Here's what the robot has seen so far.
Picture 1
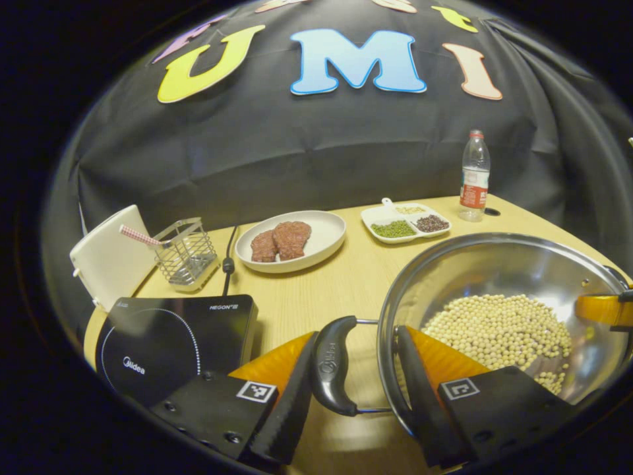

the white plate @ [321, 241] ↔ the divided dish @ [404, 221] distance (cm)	17
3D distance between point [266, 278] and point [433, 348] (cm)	28
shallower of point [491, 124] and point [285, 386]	point [285, 386]
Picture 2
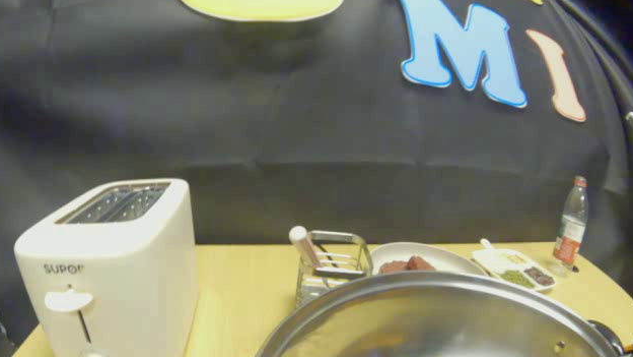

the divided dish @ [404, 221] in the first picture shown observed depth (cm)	39
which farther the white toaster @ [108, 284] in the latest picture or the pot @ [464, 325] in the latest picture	pot
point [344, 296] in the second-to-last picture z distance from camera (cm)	27
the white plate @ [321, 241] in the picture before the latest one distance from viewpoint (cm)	40
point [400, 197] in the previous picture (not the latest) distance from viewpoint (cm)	55
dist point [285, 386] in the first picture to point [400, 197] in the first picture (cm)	57
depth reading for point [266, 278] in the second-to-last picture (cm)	33
